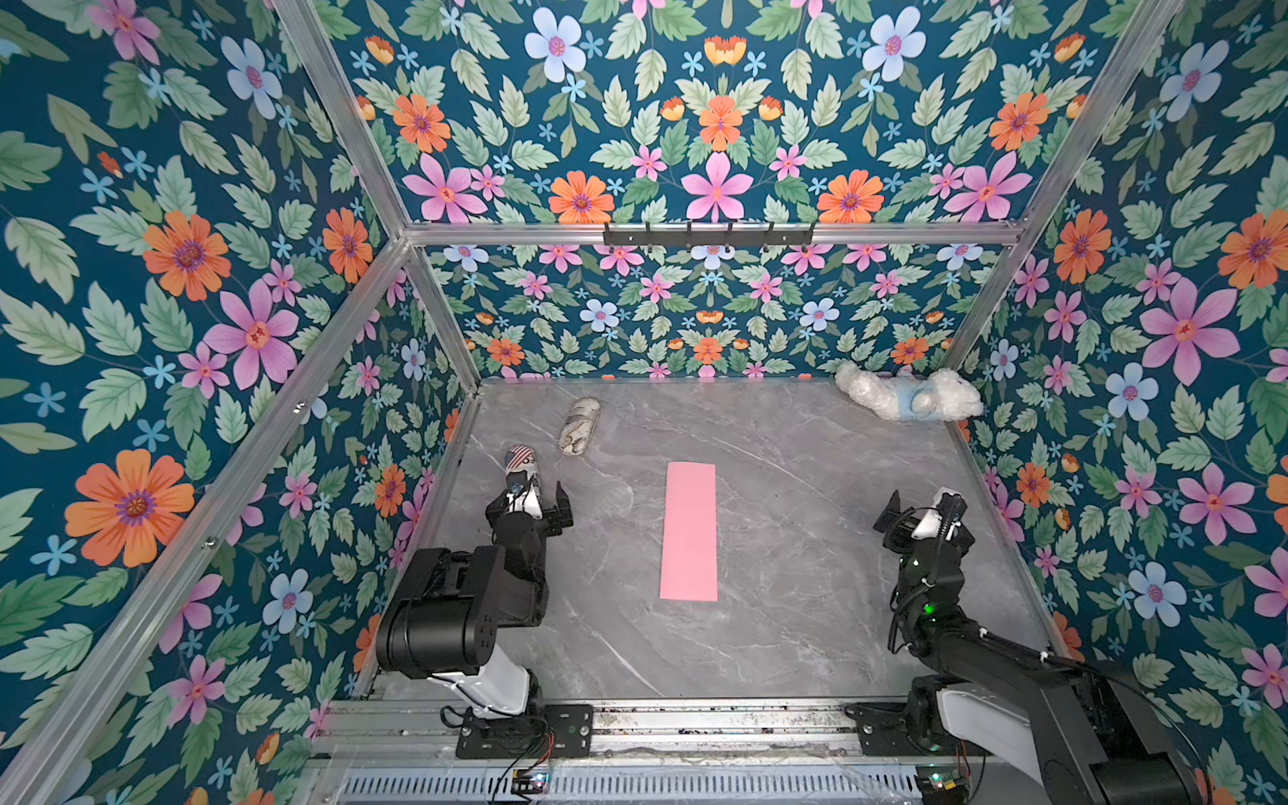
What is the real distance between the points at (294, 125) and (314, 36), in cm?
12.8
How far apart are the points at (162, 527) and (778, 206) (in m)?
0.99
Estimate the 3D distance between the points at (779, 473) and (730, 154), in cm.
62.1
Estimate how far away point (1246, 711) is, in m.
0.60
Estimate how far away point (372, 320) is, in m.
0.90
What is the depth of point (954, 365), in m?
1.19
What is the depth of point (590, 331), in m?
1.16
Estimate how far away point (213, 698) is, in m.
0.60
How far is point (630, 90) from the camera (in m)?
0.77
